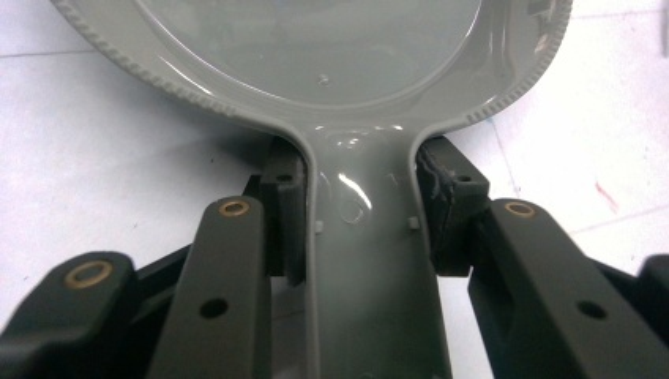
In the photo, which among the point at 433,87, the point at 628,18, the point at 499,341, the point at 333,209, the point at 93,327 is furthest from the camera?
the point at 628,18

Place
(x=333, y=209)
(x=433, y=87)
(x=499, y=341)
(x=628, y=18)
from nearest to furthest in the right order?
(x=499, y=341)
(x=333, y=209)
(x=433, y=87)
(x=628, y=18)

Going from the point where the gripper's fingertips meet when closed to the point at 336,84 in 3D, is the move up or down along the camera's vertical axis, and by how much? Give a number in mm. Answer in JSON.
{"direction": "up", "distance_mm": 31}

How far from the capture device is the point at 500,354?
0.069 metres

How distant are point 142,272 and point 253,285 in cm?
2.7

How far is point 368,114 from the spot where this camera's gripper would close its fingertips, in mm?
21

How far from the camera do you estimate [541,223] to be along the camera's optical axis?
0.074 meters

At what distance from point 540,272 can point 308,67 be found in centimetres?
9.2

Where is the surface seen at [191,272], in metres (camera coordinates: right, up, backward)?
(-0.025, -0.014, -0.059)

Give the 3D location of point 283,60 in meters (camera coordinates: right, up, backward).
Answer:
(-0.017, 0.043, -0.115)

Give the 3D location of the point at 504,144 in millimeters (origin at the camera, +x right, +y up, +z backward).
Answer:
(65, 17, -130)

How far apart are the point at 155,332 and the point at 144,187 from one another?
51 mm

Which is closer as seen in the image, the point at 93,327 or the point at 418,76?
the point at 93,327

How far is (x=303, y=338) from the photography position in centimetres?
9.9

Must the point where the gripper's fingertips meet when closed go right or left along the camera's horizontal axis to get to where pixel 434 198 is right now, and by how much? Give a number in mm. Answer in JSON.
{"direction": "right", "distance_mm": 21}

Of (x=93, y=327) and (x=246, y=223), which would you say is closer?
(x=93, y=327)

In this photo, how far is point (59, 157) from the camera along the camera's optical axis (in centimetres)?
9.7

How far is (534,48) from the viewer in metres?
0.125

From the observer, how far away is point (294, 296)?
0.101m

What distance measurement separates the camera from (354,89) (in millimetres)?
118

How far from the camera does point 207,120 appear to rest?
0.358 ft

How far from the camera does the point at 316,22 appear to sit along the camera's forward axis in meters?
0.121

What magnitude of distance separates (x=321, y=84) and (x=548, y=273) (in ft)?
0.283

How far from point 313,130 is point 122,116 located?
0.059 metres

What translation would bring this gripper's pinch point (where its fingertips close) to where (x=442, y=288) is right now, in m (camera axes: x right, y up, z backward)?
(0.031, -0.037, -0.004)

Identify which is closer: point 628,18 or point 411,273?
point 411,273

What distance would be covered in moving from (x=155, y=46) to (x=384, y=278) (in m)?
0.092
